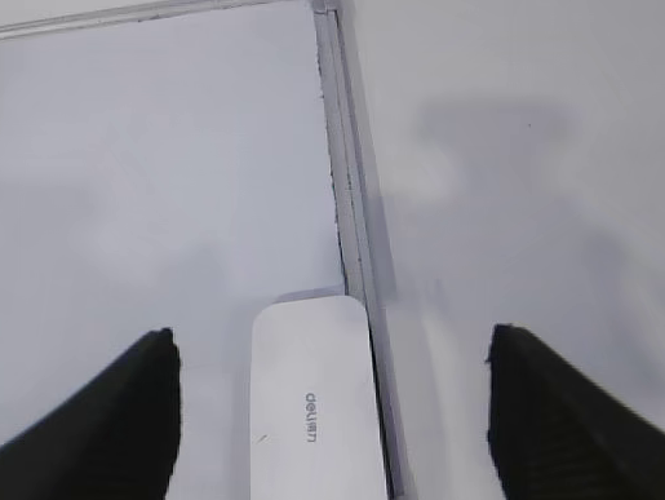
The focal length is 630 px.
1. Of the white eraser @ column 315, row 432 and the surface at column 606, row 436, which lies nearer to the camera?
the surface at column 606, row 436
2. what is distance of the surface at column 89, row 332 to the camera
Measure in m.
roughly 0.372 m
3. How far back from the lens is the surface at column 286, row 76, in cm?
roughly 46.4 cm
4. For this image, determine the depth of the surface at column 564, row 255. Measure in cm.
roughly 36.7 cm
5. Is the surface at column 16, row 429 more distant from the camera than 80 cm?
no
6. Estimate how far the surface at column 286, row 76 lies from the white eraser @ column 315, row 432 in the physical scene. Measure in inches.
roughly 10.8 in
